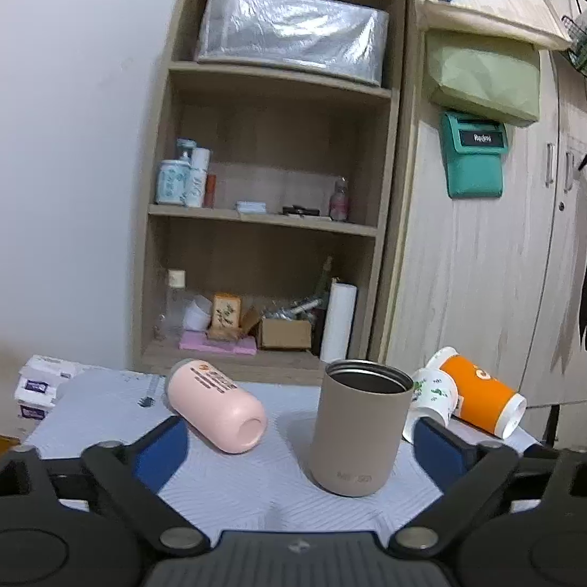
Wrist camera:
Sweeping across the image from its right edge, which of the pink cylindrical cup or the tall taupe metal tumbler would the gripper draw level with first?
the tall taupe metal tumbler
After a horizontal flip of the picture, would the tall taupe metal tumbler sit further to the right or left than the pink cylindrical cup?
left
